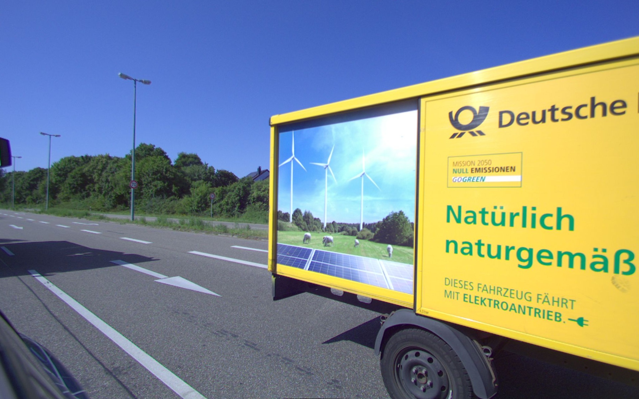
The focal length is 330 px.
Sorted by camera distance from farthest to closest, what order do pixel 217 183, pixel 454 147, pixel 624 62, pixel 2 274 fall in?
pixel 217 183 → pixel 2 274 → pixel 454 147 → pixel 624 62

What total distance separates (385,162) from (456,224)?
641mm

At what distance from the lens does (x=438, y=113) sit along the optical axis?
2.10m

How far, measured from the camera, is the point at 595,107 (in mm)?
1584

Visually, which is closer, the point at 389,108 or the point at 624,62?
the point at 624,62

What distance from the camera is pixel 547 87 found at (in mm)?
1717

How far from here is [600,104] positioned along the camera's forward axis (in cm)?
158

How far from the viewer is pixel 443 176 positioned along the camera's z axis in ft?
6.91

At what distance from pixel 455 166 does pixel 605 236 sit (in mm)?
796

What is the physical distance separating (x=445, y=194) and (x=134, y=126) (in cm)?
2646

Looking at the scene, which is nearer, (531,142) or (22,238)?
(531,142)

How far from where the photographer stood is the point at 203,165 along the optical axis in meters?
67.7

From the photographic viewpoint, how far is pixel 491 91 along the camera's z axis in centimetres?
189

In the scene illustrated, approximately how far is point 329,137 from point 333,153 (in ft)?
0.45

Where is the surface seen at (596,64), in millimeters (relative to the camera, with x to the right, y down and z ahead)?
(1344, -623, 1585)

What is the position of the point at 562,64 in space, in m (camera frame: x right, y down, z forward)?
(1.25, -0.66, 1.68)

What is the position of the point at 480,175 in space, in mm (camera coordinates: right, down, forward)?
(979, -133, 1956)

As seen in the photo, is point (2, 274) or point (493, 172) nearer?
point (493, 172)

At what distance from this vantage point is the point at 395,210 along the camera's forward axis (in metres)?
2.30

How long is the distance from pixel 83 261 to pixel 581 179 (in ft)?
33.6

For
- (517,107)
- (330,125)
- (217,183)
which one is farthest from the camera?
(217,183)

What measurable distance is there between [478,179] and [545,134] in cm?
40

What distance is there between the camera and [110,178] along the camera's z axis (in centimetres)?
6321
